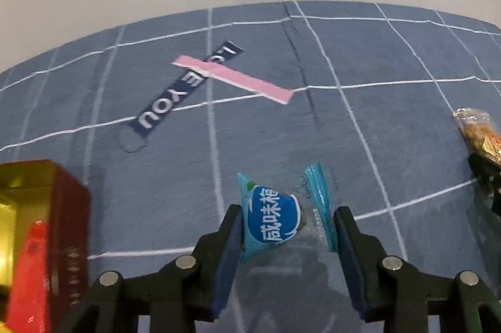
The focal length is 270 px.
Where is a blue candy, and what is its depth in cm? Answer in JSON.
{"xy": [272, 218], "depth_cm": 10.5}
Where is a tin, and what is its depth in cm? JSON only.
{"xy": [66, 210], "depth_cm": 13.6}
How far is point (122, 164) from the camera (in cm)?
19.3
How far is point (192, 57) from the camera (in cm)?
26.2
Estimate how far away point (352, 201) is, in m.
0.191
